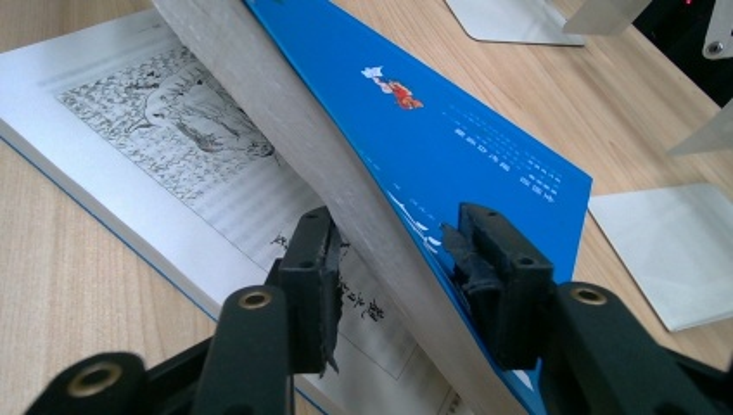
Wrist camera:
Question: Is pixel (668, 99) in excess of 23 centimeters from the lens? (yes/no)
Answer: Yes.

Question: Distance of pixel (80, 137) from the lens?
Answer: I'd estimate 16.5 centimeters.

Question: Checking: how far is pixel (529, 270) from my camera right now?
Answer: About 6.9 centimeters.

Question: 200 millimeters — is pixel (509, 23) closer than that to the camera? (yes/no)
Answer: No.

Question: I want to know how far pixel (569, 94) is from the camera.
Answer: Around 29.7 centimeters.

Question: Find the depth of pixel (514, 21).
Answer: Close to 33.7 centimeters.

